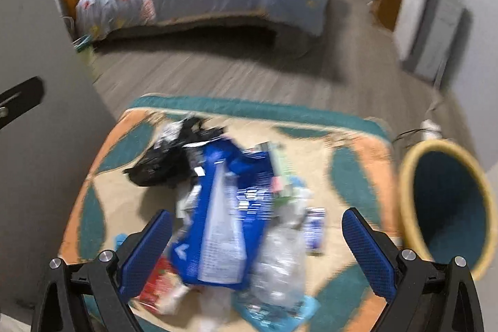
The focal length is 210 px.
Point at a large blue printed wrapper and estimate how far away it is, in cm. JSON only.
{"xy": [217, 252], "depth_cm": 16.3}
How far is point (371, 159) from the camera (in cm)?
28.6
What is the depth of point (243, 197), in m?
0.203
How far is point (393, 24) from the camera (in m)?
1.125
